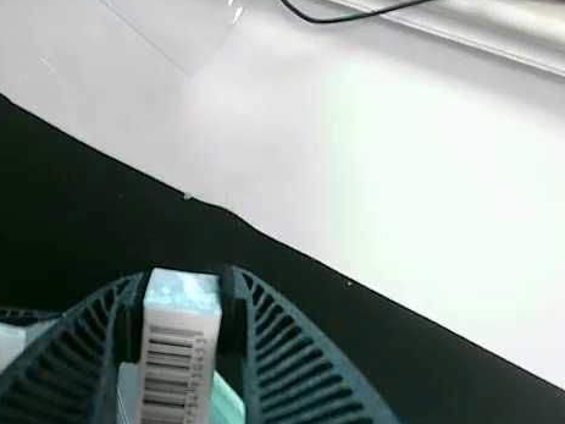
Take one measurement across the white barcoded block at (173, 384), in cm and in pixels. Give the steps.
True size ≈ 1.6 cm
Edge pixels: (138, 381), (211, 388)
Size in pixels = √((211 − 138)² + (388 − 381)²) = 73 px
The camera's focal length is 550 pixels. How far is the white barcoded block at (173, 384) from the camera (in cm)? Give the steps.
Distance = focal length × true size ÷ size in pixels = 550 × 1.6 ÷ 73 = 12.1 cm
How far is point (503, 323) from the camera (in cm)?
42.0
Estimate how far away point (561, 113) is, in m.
0.298
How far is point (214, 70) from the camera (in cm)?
43.2
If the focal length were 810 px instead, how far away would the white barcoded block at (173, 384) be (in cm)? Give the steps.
Distance = focal length × true size ÷ size in pixels = 810 × 1.6 ÷ 73 = 17.8 cm
